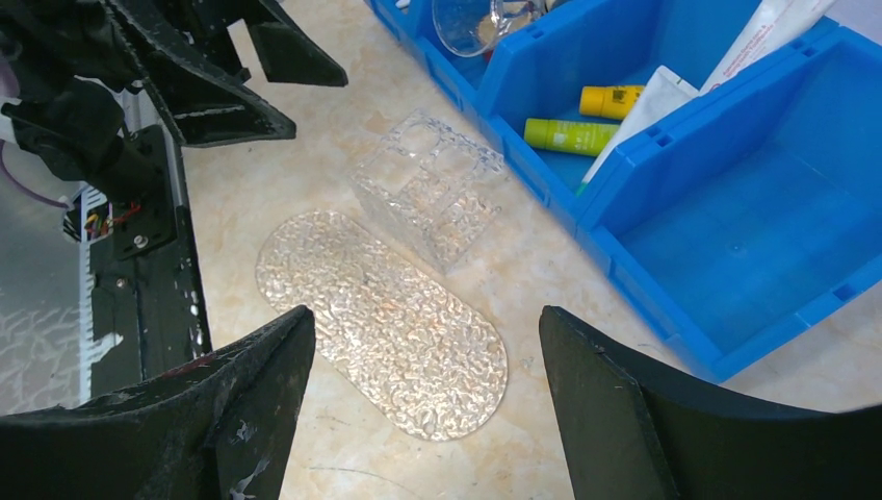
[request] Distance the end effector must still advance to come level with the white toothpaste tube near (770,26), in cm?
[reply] around 28.5 cm
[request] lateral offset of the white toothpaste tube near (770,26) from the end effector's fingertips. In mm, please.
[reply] right by 267 mm
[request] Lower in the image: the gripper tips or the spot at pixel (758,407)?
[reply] the spot at pixel (758,407)
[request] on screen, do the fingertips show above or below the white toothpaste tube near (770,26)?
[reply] below
